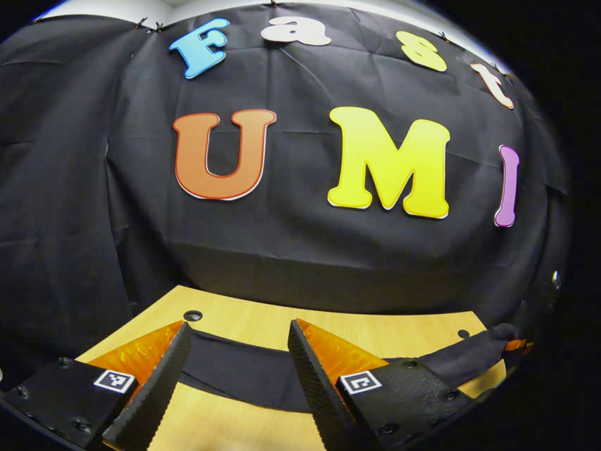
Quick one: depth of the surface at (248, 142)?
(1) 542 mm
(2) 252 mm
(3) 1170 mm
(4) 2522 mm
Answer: (1)
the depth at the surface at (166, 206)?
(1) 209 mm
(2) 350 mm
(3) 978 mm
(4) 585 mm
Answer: (4)
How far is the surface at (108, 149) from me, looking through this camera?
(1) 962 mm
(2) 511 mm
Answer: (2)
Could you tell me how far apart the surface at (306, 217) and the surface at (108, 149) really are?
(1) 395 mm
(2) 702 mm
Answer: (2)
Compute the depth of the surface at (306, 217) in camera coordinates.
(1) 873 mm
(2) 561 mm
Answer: (2)
